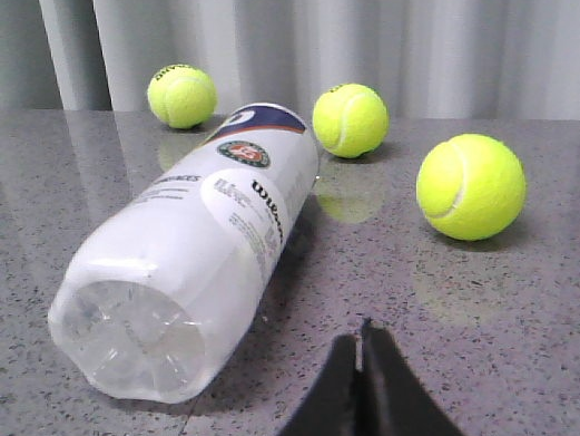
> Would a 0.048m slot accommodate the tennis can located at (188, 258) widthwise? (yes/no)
no
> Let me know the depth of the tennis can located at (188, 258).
~0.205m
